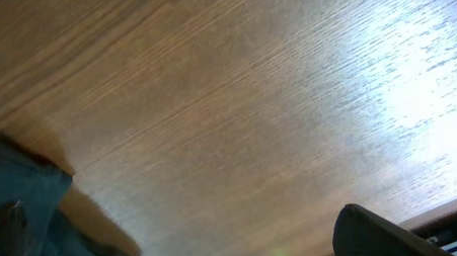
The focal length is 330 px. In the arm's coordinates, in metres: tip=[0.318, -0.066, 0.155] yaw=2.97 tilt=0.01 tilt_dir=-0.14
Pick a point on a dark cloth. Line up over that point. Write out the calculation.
Dark cloth: pixel (5, 179)
Going straight down, the gripper lands at: (184, 53)
Error right in the picture ~ -0.157 m
Error up in the picture ~ -0.115 m
Picture right, in the arm's axes = (cos(yaw), sin(yaw)) = (cos(2.97), sin(2.97)) = (-0.985, 0.171)
Picture up, in the arm's axes = (-sin(yaw), cos(yaw)) = (-0.171, -0.985)
Move = error right * picture right + error up * picture up = -0.157 * (-0.985, 0.171) + (-0.115) * (-0.171, -0.985) = (0.174, 0.086) m
Target = tip + move = (0.318, -0.066) + (0.174, 0.086) = (0.492, 0.020) m
Length of the move = sqrt(0.174**2 + 0.086**2) = 0.194 m
Lined up before moving (within 0.02 m)? 0.194 >= 0.02, so no
